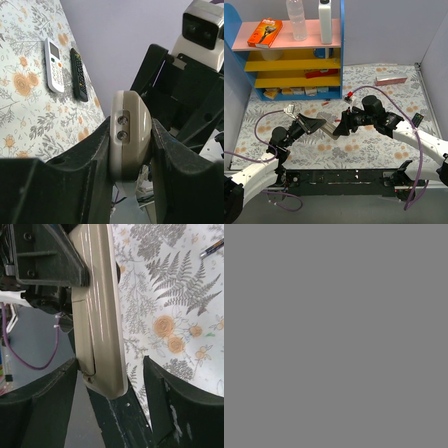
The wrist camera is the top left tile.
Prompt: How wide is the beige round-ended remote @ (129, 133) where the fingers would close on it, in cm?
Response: 2.0 cm

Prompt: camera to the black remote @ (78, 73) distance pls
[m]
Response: 0.628 m

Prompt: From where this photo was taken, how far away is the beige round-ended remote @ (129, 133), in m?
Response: 0.104 m

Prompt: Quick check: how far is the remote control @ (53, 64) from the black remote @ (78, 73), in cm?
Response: 13.6 cm

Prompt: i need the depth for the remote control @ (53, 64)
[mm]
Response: 494 mm

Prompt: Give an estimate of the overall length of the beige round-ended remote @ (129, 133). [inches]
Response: 2.4 in

